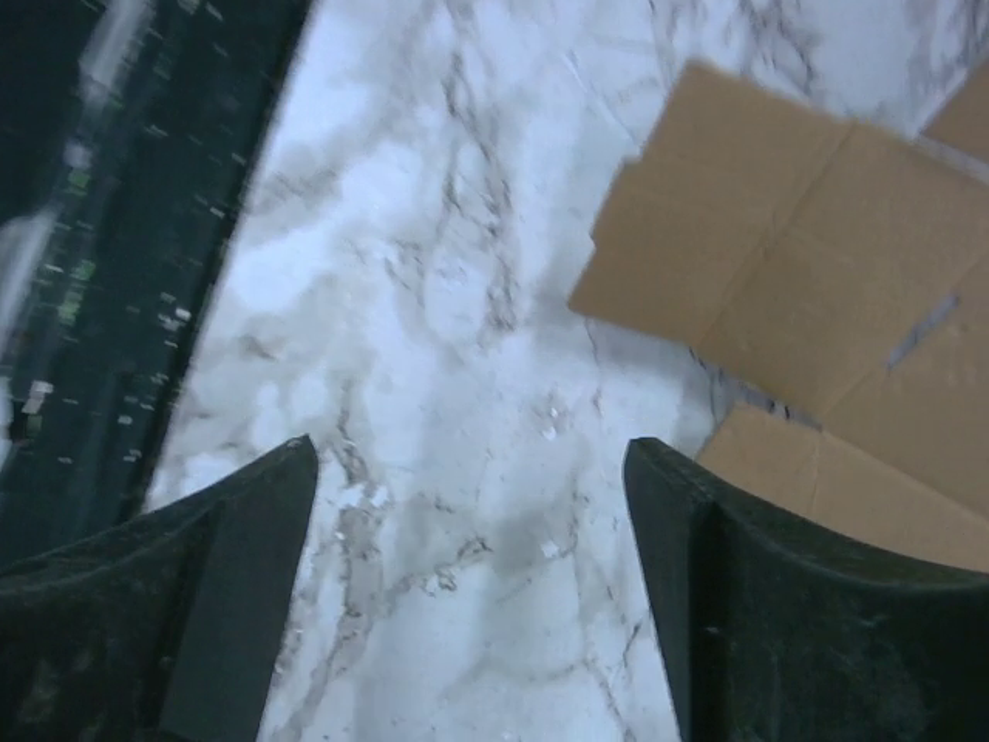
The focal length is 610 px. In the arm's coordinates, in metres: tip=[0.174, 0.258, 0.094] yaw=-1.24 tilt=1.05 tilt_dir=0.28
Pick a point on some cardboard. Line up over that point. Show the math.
Cardboard: pixel (781, 238)
Spot straight below the gripper: (456, 459)
Offset right in the image ≈ 0.099 m
Offset up in the image ≈ 0.066 m
Image right, in the arm's axes = (cos(yaw), sin(yaw)) = (cos(-1.24), sin(-1.24)) = (0.325, -0.946)
Image up, in the arm's axes = (-sin(yaw), cos(yaw)) = (0.946, 0.325)
Move = offset right × image right + offset up × image up = 0.099 × (0.325, -0.946) + 0.066 × (0.946, 0.325) = (0.095, -0.072) m
New position = tip + move = (0.174, 0.258) + (0.095, -0.072) = (0.269, 0.186) m
Distance to move = √(0.095² + (-0.072)²) = 0.119 m
Lined up already (within 0.02 m)? 0.119 ≥ 0.02, so no
